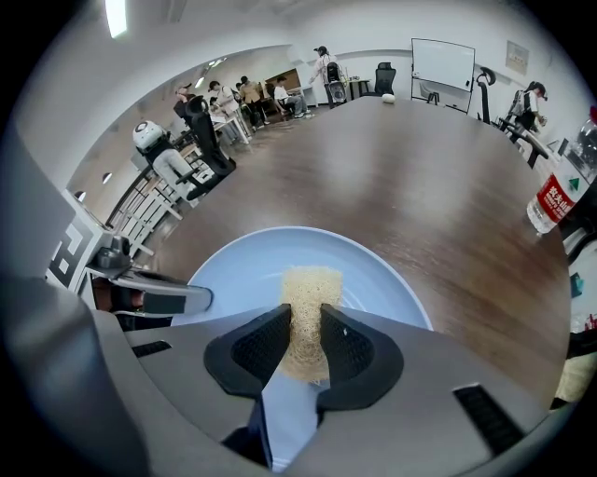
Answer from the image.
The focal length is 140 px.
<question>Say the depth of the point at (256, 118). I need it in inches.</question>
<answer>129.2 in.</answer>
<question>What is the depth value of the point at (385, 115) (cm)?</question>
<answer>33.6 cm.</answer>
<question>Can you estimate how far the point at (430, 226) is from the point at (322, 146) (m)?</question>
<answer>0.275 m.</answer>
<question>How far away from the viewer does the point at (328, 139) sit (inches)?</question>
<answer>12.1 in.</answer>
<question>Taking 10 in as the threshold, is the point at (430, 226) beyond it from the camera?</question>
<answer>No.</answer>
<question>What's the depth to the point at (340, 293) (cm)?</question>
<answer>11.1 cm.</answer>
